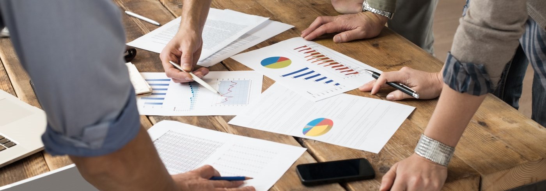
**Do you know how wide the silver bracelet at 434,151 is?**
3.1 centimetres

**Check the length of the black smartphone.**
11.5 centimetres

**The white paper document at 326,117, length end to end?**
28.5 centimetres

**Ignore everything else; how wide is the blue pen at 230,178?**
0.7 centimetres

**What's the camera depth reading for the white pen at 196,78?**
137.1 centimetres

